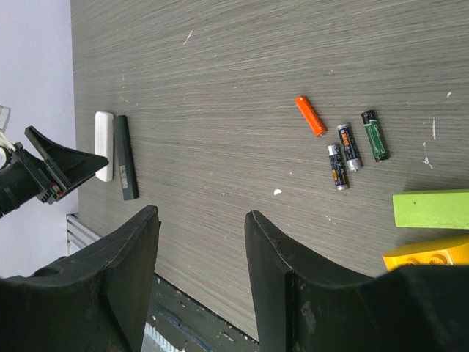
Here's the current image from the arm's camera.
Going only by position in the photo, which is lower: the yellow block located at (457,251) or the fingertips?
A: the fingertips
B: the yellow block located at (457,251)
B
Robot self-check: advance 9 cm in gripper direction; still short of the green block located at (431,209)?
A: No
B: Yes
A
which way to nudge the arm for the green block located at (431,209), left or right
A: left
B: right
B
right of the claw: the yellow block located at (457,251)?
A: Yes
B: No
A
